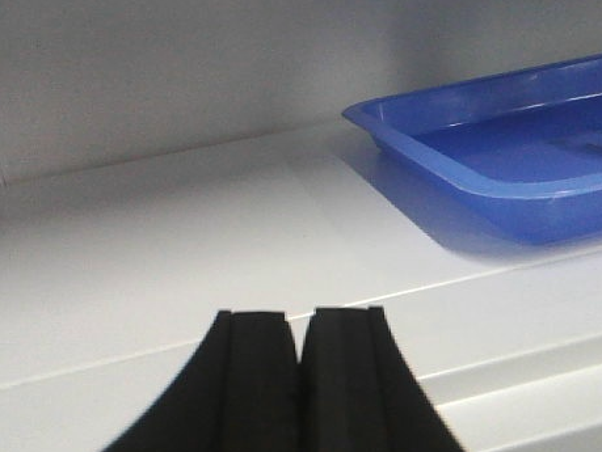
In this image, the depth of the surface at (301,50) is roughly 56.5cm.
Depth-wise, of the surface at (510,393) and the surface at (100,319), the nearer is the surface at (510,393).
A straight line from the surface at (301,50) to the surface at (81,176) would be 21.7cm long.
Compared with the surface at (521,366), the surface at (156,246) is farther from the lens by 14.9cm.
